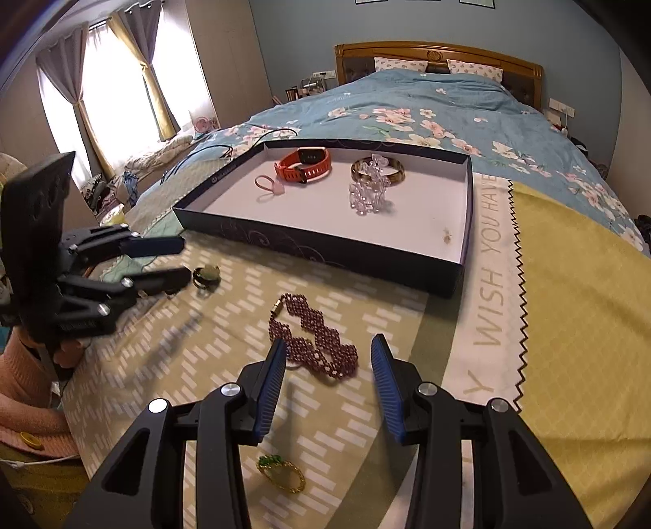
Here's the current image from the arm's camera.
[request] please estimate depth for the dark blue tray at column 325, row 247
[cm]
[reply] approx. 17.2cm
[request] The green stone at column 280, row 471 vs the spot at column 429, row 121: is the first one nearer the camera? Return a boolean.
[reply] true
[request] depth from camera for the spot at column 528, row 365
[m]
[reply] approx. 0.109m
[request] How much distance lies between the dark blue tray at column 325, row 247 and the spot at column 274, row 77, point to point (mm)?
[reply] approx. 3049mm
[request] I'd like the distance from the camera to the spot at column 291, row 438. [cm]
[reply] approx. 11.2cm
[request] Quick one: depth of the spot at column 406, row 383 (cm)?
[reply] approx. 8.2cm
